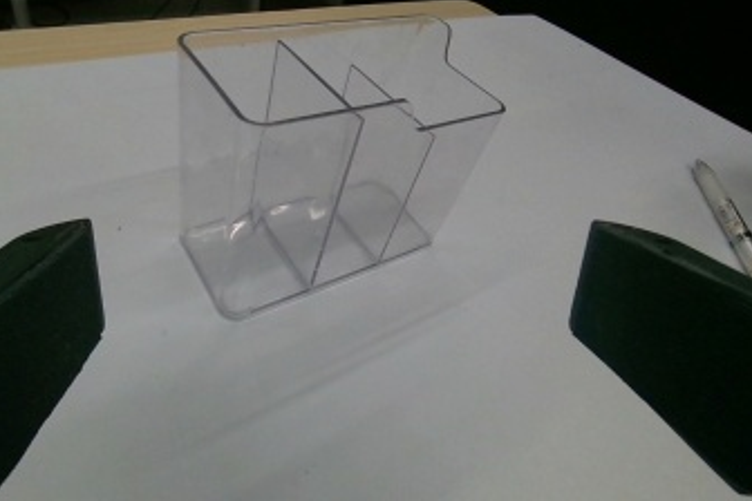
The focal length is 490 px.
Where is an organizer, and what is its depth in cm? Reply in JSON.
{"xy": [334, 119], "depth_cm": 15.4}
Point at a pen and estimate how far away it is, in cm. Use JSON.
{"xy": [750, 253], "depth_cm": 29.9}
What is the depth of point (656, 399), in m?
0.076
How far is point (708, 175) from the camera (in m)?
0.357
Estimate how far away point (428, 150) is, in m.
0.196
